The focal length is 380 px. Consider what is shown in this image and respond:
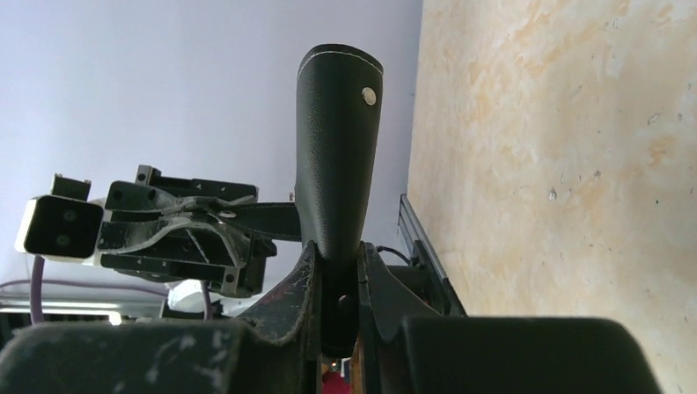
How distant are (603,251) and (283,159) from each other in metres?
0.67

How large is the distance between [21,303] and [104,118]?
1.520 ft

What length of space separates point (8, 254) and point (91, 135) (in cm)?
33.9

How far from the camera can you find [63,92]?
746mm

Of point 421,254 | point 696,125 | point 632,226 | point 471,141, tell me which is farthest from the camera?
point 421,254

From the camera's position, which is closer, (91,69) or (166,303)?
(166,303)

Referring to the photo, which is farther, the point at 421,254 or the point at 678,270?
the point at 421,254

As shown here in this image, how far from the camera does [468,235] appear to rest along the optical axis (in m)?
0.40

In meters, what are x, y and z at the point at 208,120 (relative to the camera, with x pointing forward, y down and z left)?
(0.768, -0.153, 0.281)

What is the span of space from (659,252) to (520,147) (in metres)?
0.14

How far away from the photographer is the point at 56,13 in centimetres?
70.4

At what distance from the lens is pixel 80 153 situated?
2.562ft

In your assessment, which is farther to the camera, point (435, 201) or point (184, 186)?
point (435, 201)

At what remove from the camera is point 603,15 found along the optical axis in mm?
196

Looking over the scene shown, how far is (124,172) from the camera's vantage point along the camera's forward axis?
2.611ft

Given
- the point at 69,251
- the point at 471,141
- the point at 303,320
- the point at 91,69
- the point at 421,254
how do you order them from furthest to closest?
1. the point at 91,69
2. the point at 421,254
3. the point at 471,141
4. the point at 69,251
5. the point at 303,320

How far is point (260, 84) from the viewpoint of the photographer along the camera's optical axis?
74.9 centimetres

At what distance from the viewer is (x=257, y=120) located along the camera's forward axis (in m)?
0.77

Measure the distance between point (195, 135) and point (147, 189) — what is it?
0.56m

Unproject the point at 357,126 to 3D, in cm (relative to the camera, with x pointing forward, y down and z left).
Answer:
(13.1, -2.4, -0.3)

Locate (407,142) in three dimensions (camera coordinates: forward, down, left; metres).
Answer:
(0.783, -0.113, -0.121)

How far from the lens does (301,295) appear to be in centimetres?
8.9

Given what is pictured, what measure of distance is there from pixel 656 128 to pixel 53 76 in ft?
3.05
